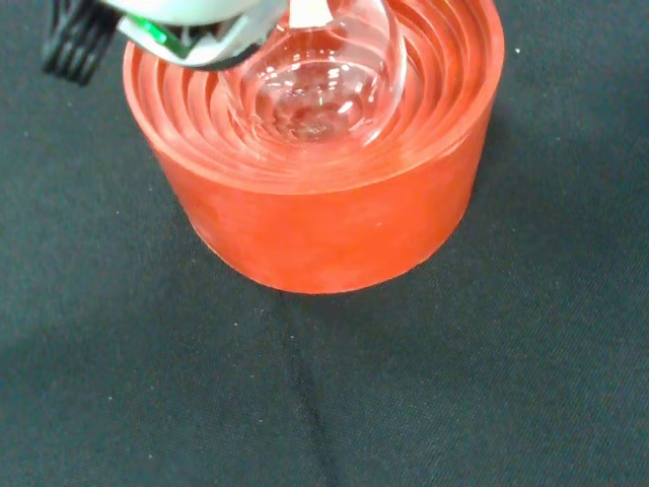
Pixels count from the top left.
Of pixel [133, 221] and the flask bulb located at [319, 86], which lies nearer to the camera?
The flask bulb located at [319, 86].
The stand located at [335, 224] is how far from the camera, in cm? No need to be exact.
About 14 cm.
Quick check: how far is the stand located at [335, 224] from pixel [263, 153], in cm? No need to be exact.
About 3 cm.
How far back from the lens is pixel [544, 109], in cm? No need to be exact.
About 21 cm.
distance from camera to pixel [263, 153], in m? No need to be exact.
About 0.16 m.
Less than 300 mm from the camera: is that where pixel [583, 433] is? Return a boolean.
True
